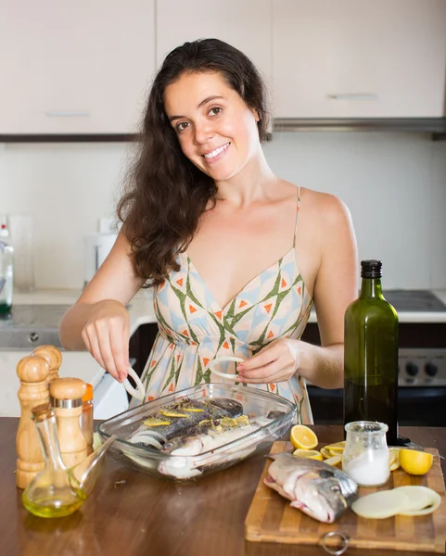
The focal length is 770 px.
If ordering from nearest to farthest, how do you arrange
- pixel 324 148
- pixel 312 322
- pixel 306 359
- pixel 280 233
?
pixel 306 359 → pixel 280 233 → pixel 312 322 → pixel 324 148

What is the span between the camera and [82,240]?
10.8 ft

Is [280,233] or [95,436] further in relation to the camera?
[280,233]

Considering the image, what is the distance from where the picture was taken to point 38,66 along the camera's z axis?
2.86 metres

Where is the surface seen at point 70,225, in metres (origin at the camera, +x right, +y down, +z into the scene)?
(-0.66, -0.22, 3.31)

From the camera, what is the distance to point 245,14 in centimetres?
279

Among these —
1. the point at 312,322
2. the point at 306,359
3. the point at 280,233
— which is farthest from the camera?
the point at 312,322

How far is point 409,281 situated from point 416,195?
0.36m

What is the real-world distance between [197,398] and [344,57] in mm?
1900

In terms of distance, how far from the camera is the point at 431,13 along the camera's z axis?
281 cm

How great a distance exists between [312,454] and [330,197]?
0.84 m

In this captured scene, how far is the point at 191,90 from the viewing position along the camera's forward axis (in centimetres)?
159

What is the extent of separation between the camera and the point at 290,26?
2.79 m

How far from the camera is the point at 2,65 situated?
2.87 metres

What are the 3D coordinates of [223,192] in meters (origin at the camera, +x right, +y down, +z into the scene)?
(0.00, -0.21, 1.85)

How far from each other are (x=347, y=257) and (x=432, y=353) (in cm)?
116

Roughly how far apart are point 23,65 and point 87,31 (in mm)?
269

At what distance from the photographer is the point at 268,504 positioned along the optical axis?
97 cm

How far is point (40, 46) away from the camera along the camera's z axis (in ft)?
9.36

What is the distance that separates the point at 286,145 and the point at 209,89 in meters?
1.67

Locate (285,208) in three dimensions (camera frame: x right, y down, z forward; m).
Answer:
(0.15, -0.16, 1.81)

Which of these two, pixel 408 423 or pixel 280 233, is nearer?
pixel 280 233

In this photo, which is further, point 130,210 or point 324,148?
point 324,148
